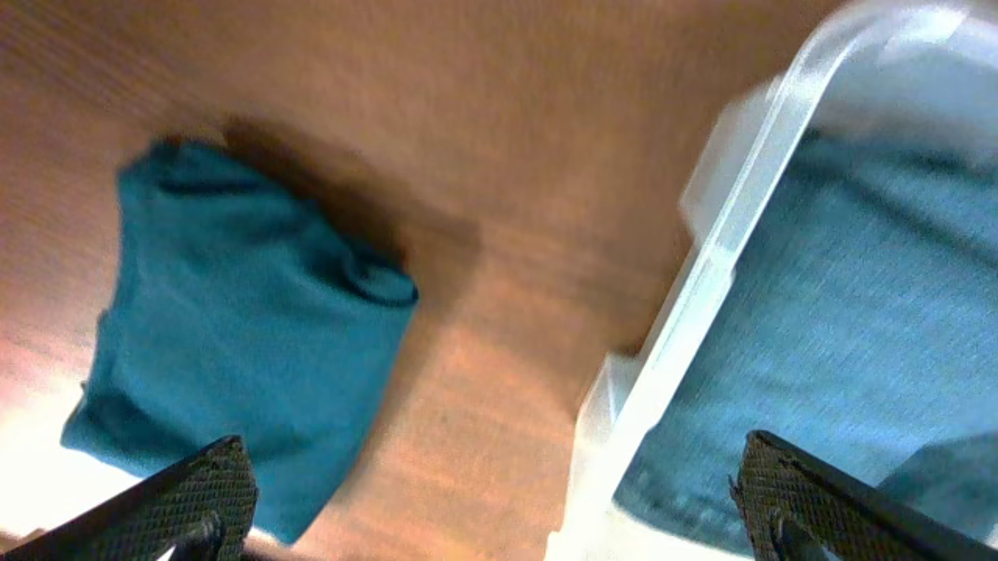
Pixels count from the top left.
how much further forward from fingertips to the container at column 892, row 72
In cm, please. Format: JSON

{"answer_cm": 20.9}

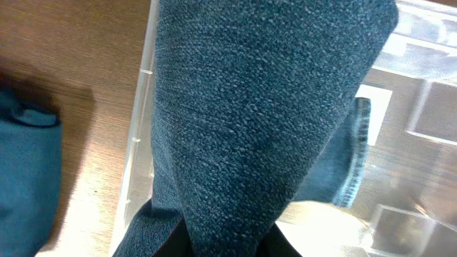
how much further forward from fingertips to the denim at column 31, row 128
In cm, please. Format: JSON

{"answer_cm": 16.3}

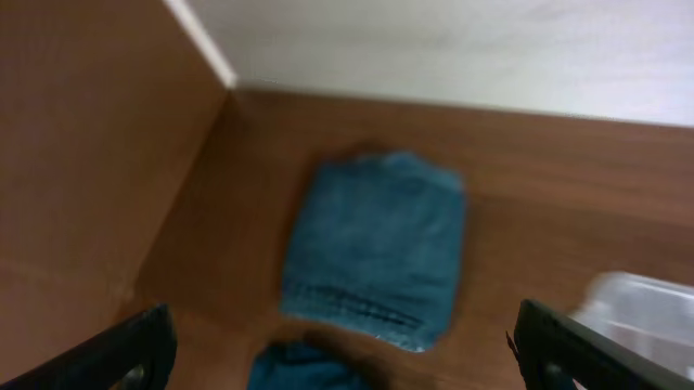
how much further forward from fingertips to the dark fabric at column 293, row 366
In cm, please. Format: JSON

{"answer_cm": 21.5}

